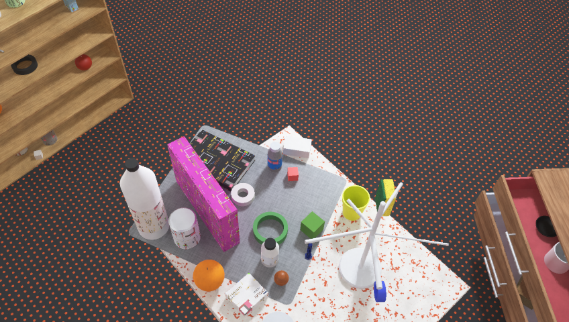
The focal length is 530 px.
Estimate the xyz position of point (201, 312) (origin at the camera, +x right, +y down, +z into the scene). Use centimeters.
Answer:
(-35.1, 64.1, 225.3)

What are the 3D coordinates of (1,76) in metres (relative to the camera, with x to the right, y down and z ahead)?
(-1.255, -0.374, 2.362)

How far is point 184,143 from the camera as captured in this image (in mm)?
1453

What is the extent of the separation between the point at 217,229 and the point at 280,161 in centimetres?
31.0

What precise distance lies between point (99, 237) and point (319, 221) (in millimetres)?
1352

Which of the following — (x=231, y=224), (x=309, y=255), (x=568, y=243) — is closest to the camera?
(x=309, y=255)

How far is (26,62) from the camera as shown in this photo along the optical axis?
241.9 cm

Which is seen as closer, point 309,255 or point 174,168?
point 309,255

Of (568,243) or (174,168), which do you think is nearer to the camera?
(174,168)

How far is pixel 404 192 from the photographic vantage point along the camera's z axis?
8.639ft

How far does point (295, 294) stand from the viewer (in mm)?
1410

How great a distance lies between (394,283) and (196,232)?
551 mm

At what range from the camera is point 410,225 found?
99.42 inches

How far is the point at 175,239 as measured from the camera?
4.719 feet

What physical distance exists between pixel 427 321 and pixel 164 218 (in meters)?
0.748

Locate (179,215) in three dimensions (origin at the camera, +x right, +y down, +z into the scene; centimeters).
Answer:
(-27.9, 14.3, 141.3)

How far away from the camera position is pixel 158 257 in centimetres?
239.2

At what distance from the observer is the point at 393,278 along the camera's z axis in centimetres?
144.5

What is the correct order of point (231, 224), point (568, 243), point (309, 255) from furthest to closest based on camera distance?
1. point (568, 243)
2. point (231, 224)
3. point (309, 255)

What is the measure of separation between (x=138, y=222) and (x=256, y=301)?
0.377 meters

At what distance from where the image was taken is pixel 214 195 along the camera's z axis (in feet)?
4.467

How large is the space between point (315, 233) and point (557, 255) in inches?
41.14

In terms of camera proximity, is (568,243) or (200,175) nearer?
(200,175)
